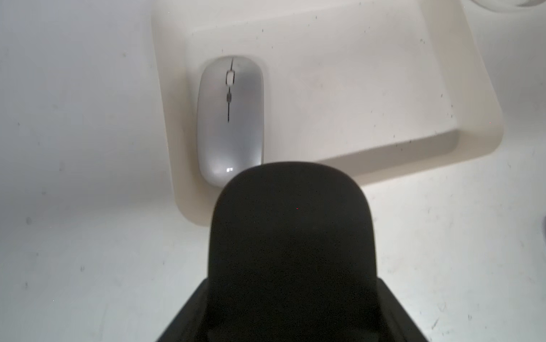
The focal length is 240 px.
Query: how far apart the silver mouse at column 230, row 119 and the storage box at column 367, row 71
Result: Approximately 5.6 inches.
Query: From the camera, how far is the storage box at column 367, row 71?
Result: The depth is 9.1 inches.
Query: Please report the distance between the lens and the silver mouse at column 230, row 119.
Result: Close to 8.2 inches.
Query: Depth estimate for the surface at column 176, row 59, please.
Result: I'd say 9.1 inches.
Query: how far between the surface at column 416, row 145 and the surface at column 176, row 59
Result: Close to 9.5 inches.
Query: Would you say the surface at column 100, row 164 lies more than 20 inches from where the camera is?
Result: No.
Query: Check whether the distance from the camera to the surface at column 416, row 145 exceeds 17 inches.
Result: No.
